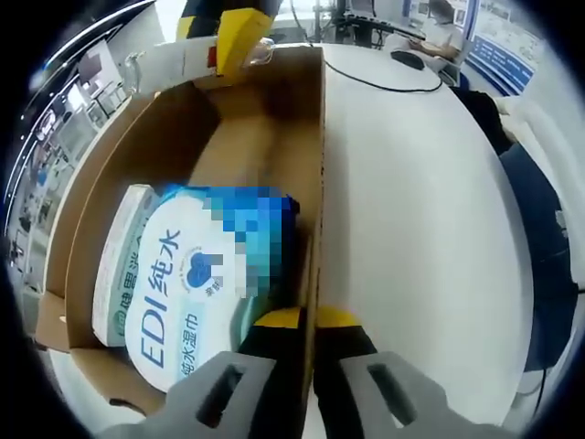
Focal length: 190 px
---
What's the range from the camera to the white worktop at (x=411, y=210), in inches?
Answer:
6.0 inches
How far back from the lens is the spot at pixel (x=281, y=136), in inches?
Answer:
7.6 inches
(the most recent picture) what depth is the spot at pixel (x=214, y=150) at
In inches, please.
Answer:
7.7 inches
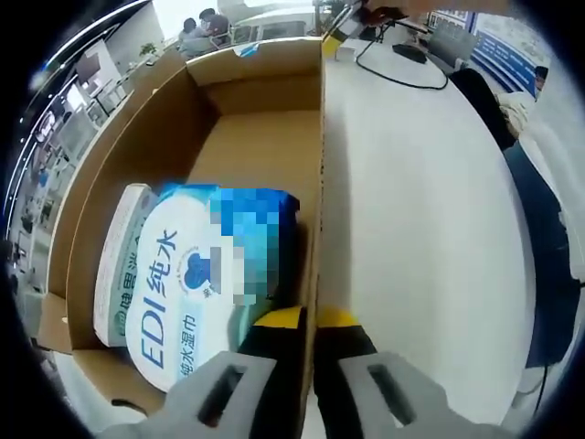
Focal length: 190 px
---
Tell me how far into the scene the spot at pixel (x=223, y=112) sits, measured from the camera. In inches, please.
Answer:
8.0 inches
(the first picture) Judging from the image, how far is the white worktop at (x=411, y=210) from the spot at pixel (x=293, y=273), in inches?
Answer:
4.5 inches
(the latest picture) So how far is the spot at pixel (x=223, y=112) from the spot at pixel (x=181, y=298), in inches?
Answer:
8.9 inches
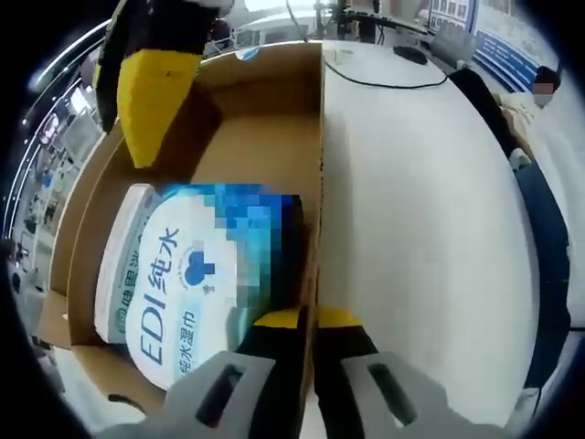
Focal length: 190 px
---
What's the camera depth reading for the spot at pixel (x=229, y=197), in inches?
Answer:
3.9 inches
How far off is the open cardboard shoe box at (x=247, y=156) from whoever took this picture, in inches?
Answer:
7.0 inches
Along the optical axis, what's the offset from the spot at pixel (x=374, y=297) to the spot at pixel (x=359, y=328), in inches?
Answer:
-1.9 inches
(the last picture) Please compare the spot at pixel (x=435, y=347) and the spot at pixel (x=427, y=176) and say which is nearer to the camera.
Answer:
the spot at pixel (x=435, y=347)
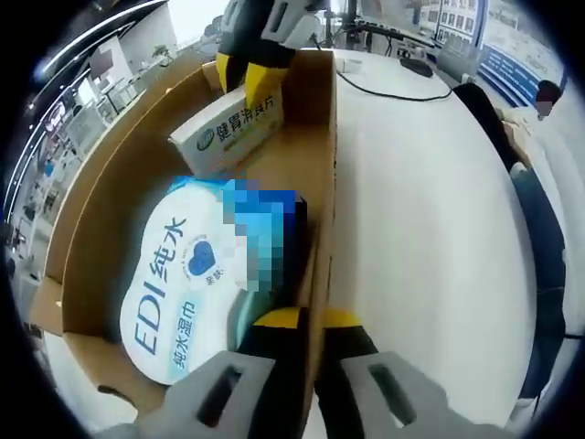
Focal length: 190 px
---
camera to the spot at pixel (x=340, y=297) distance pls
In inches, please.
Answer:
4.9 inches
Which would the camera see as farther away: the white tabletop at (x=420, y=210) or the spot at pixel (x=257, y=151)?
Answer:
the spot at pixel (x=257, y=151)
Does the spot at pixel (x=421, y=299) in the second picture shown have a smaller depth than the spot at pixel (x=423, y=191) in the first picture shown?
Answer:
yes
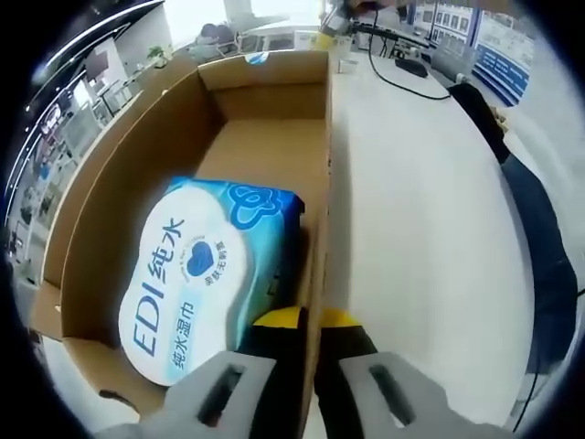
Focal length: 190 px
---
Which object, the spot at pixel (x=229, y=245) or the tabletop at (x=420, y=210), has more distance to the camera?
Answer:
the tabletop at (x=420, y=210)
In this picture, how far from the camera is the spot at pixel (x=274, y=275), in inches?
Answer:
3.5 inches
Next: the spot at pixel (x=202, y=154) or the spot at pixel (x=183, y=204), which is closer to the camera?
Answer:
the spot at pixel (x=183, y=204)
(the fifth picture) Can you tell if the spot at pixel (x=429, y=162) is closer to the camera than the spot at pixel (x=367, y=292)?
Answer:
no
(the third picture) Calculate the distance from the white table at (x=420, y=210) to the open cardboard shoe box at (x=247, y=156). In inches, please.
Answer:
6.7 inches
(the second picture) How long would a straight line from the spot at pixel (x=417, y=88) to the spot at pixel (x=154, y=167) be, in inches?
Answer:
15.7 inches
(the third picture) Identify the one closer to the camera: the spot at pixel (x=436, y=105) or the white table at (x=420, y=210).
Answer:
the white table at (x=420, y=210)
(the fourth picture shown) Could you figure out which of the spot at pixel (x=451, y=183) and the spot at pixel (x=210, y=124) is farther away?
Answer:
the spot at pixel (x=451, y=183)
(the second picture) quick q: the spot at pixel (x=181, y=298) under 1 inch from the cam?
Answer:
no
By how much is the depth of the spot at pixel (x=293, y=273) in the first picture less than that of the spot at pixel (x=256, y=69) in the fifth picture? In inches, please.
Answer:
0.9 inches
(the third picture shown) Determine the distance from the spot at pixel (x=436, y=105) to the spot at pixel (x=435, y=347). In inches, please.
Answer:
13.1 inches
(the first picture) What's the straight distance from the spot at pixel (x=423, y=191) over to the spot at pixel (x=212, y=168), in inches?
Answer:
8.4 inches
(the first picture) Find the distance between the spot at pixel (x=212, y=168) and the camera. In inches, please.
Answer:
7.0 inches
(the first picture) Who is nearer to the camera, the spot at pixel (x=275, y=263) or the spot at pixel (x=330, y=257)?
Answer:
the spot at pixel (x=275, y=263)
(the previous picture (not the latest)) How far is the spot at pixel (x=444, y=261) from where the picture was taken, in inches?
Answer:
5.1 inches
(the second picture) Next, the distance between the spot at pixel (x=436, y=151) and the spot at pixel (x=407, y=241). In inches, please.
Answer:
5.0 inches
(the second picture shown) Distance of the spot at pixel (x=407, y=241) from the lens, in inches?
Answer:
5.4 inches
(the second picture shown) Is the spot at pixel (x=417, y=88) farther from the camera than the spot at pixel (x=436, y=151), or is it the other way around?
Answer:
the spot at pixel (x=417, y=88)
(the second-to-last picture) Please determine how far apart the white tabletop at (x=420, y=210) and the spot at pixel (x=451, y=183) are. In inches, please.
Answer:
2.6 inches
